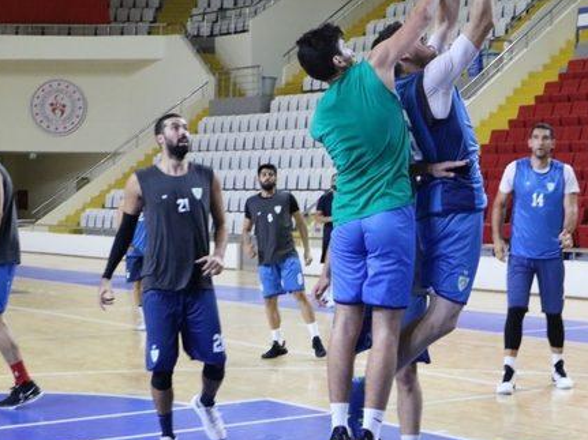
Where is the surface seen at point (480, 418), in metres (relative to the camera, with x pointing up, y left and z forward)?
(-1.19, -1.12, 6.98)

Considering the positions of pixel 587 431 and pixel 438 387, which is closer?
pixel 587 431

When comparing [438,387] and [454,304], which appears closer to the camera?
[454,304]

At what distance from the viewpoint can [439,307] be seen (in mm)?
5099

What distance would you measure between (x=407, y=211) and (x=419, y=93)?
54cm

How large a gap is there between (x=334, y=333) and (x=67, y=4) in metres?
24.6

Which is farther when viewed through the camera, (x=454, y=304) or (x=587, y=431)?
(x=587, y=431)

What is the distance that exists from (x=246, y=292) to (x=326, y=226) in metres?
5.97

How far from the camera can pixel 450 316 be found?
16.7 feet

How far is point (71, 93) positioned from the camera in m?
29.7

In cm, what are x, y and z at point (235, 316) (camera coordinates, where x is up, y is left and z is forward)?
(-108, 65, 1321)

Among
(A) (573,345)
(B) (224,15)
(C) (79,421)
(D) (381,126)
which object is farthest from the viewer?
(B) (224,15)

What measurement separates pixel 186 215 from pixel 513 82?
1731 centimetres

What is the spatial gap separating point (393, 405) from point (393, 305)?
9.43 feet

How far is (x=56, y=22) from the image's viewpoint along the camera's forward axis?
28283 mm

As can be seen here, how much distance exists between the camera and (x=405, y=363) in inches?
199

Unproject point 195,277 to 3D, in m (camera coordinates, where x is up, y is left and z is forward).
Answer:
(-0.29, 0.49, 5.89)

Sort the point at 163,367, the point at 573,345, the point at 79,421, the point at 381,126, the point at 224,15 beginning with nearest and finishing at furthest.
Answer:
the point at 381,126
the point at 163,367
the point at 79,421
the point at 573,345
the point at 224,15

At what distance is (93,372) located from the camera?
9.02 metres

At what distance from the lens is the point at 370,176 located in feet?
15.7

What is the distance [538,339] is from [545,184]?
342cm

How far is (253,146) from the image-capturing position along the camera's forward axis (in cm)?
2506

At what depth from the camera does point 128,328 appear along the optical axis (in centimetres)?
1199
